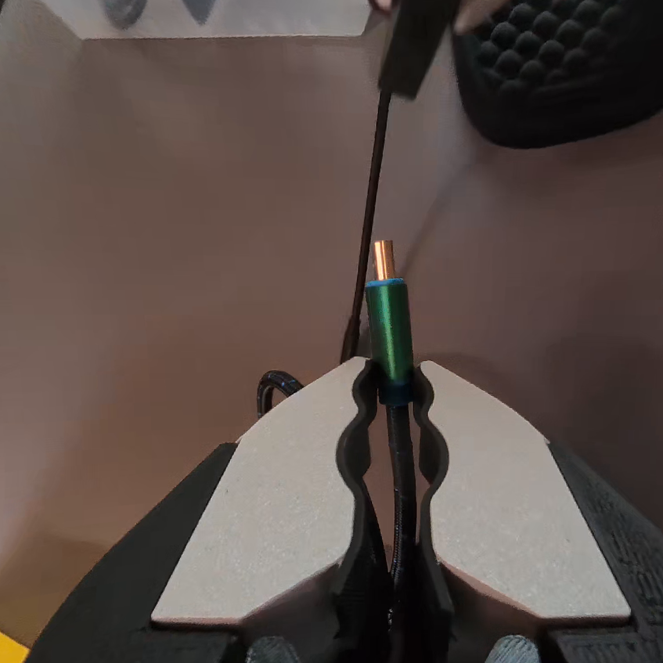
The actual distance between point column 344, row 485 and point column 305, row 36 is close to 38 cm.
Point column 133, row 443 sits 30 cm from the camera.
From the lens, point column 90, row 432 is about 32 cm away.
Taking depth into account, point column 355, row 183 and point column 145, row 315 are 16 cm apart.
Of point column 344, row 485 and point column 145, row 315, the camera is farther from point column 145, row 315.
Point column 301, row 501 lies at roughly 8 cm from the camera.
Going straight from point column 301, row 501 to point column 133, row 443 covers 25 cm.
